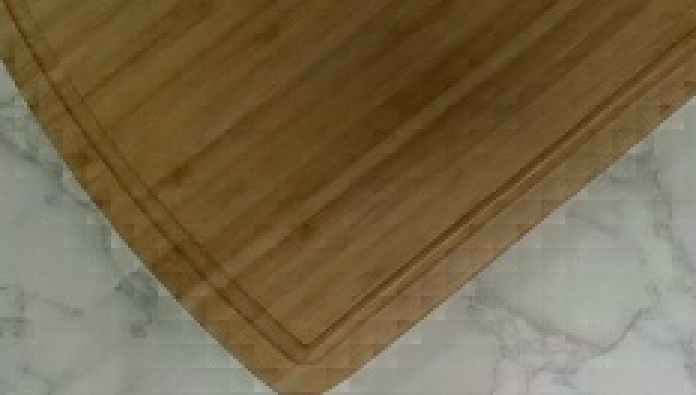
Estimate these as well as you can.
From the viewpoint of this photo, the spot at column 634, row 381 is 42.7cm away.
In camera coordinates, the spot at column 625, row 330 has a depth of 42.9cm.
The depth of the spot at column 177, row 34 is 45.9cm.
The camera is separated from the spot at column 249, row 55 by 45.2cm.
